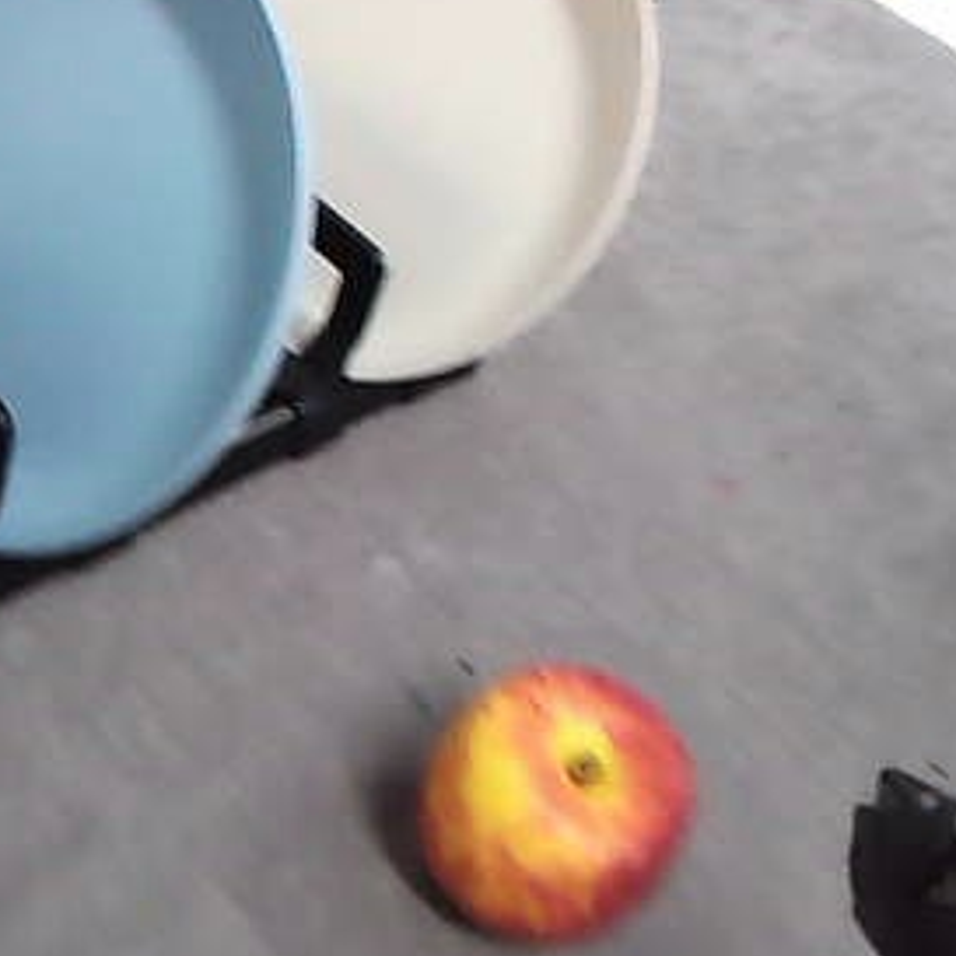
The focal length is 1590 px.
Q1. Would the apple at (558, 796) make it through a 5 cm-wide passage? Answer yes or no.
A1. no

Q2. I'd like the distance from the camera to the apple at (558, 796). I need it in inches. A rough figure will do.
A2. around 16 in

